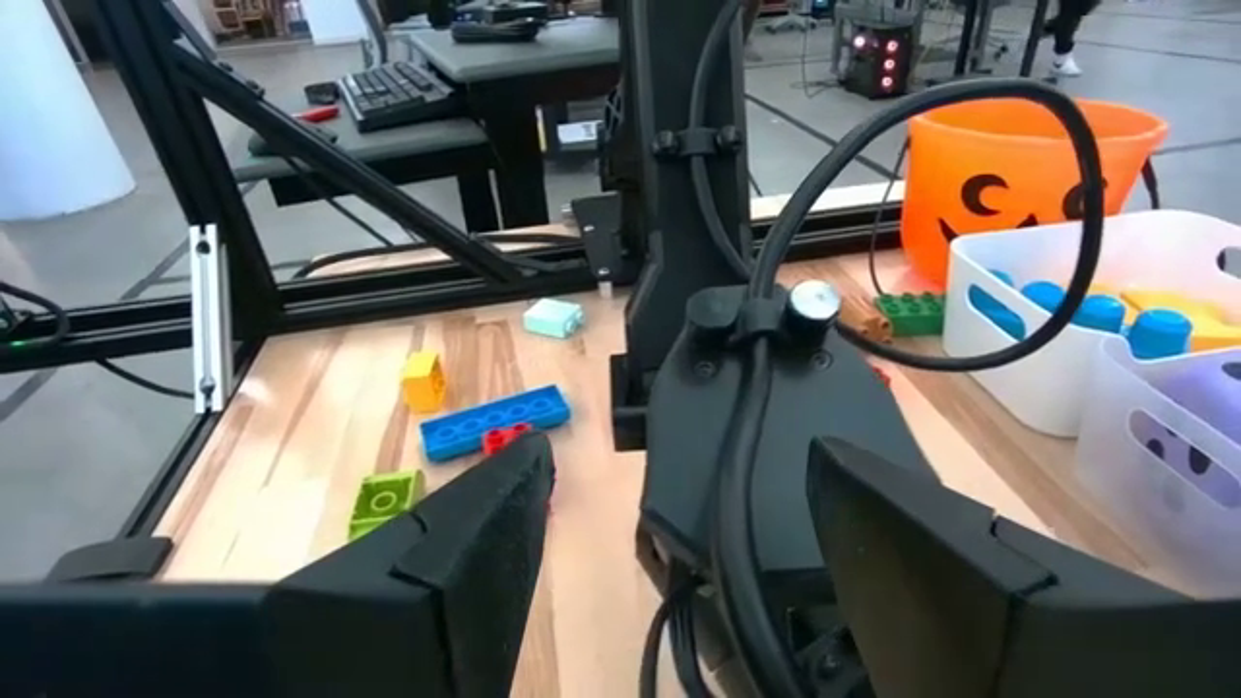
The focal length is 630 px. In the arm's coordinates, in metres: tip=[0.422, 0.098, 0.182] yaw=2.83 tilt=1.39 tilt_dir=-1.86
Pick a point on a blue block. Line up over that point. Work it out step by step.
Blue block: at (454, 433)
Where the gripper would land: below the image
Offset right in the image ≈ -0.136 m
Offset up in the image ≈ 0.238 m
Image right, in the arm's axes = (cos(yaw), sin(yaw)) = (cos(2.83), sin(2.83)) = (-0.952, 0.307)
Image up, in the arm's axes = (-sin(yaw), cos(yaw)) = (-0.307, -0.952)
Move = offset right · image right + offset up · image up = -0.136 · (-0.952, 0.307) + 0.238 · (-0.307, -0.952) = (0.056, -0.268) m
New position = tip + move = (0.422, 0.098) + (0.056, -0.268) = (0.478, -0.170) m
Distance to move = √(0.056² + (-0.268)²) = 0.274 m
Lined up before the move (within 0.02 m)? 0.274 ≥ 0.02, so no
